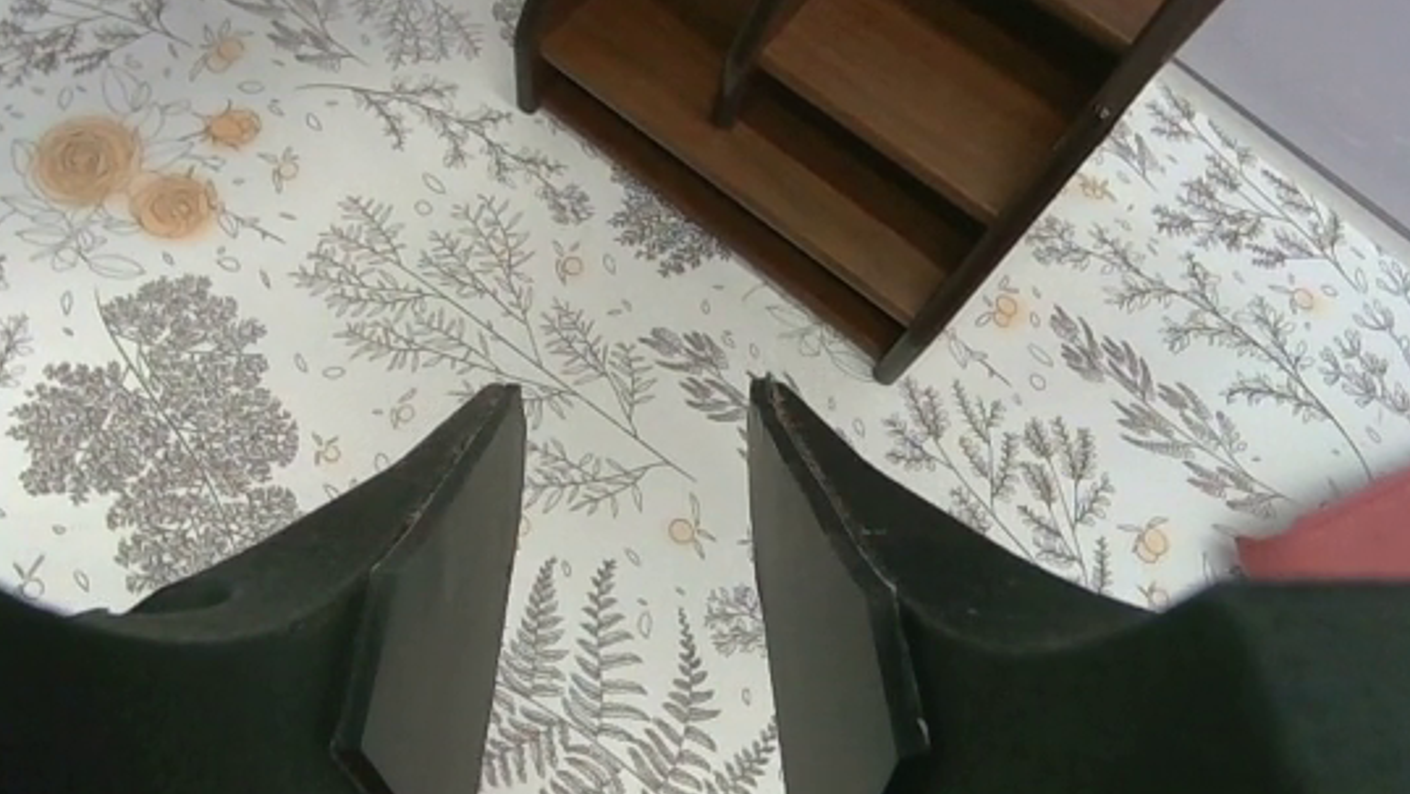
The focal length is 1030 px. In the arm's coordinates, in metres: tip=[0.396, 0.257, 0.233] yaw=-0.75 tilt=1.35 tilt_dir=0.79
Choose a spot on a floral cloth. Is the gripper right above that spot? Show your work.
Floral cloth: at (184, 203)
Going straight down, the gripper lands at: (574, 631)
Error right in the picture: about -0.152 m
Error up in the picture: about 0.152 m
Picture right, in the arm's axes = (cos(yaw), sin(yaw)) = (cos(-0.75), sin(-0.75)) = (0.732, -0.682)
Picture up, in the arm's axes = (-sin(yaw), cos(yaw)) = (0.682, 0.732)
Move = error right * picture right + error up * picture up = -0.152 * (0.732, -0.682) + 0.152 * (0.682, 0.732) = (-0.008, 0.215) m
New position = tip + move = (0.396, 0.257) + (-0.008, 0.215) = (0.388, 0.472) m
Distance to move = sqrt((-0.008)^2 + 0.215^2) = 0.215 m
Lined up (within 0.02 m)? 0.215 >= 0.02, so no
